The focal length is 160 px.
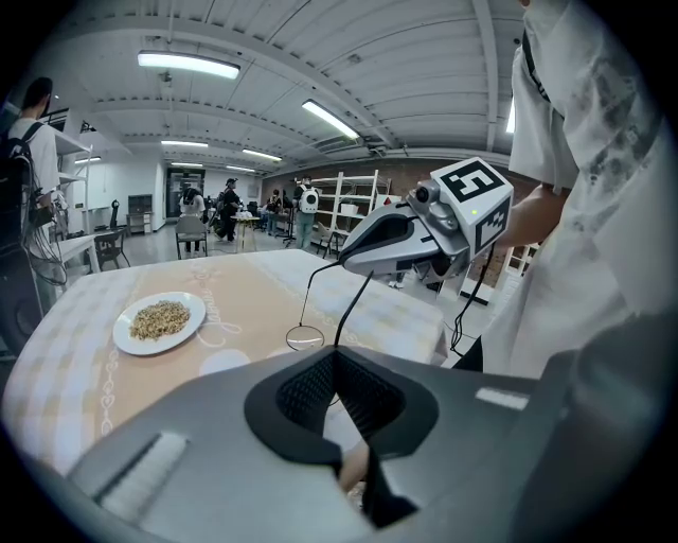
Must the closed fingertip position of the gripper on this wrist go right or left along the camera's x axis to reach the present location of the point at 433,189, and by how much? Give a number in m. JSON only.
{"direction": "right", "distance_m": 0.100}

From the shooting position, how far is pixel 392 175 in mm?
3340

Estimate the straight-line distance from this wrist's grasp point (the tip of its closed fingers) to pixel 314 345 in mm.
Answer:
120

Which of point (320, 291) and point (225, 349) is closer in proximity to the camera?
point (225, 349)

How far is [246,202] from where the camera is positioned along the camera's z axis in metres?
5.15

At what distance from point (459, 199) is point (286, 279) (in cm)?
37.8

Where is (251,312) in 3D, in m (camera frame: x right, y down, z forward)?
(-0.141, 0.077, 0.250)

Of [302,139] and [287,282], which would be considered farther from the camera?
[302,139]

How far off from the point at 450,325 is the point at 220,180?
7.41 m

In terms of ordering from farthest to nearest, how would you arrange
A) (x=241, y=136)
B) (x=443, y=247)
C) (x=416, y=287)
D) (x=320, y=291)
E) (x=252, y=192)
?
(x=252, y=192), (x=241, y=136), (x=416, y=287), (x=320, y=291), (x=443, y=247)

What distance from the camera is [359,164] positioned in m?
3.83

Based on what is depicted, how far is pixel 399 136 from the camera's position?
8.972ft

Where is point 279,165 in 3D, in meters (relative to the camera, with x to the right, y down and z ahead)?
(-1.901, -3.556, 4.846)

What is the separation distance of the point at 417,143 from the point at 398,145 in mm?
448

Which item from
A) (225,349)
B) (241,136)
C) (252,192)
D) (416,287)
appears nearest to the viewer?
(225,349)

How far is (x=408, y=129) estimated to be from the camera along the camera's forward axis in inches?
94.90

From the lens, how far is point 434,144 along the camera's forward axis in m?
2.62

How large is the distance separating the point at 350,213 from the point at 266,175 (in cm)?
387.9

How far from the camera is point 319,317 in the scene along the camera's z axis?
10.71 inches

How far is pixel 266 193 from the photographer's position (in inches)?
202.93

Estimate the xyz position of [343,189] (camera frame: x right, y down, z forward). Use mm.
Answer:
(289, -2236, 4256)

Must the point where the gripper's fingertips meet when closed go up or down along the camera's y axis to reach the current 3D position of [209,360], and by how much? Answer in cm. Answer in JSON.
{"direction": "down", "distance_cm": 5.8}

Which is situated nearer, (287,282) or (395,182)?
(287,282)

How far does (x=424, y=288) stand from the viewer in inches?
107.60

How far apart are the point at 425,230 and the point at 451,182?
60 millimetres

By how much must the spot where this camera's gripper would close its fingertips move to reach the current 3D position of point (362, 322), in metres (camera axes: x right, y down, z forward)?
(0.044, 0.046, 0.164)

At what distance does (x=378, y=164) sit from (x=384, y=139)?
79.1 centimetres
